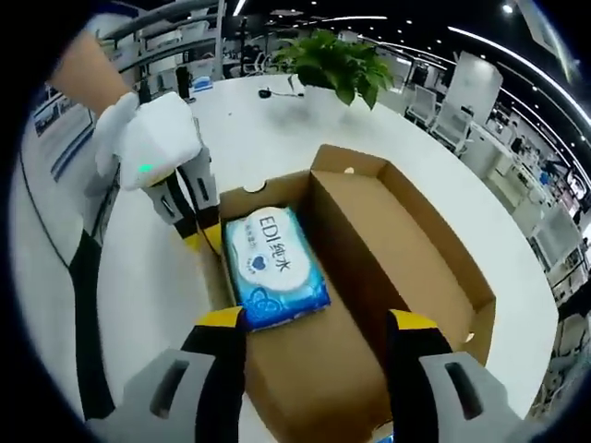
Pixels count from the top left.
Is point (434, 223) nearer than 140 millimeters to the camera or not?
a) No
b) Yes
a)

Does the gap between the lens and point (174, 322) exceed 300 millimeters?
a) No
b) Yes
a)

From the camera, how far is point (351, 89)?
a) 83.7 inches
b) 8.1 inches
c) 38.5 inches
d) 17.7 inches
d)

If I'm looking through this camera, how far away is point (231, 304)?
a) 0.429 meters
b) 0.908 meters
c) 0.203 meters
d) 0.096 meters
c)

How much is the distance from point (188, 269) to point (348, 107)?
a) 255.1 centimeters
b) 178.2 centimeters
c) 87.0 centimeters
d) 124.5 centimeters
c)

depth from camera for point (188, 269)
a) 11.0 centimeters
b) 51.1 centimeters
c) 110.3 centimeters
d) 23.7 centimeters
d)

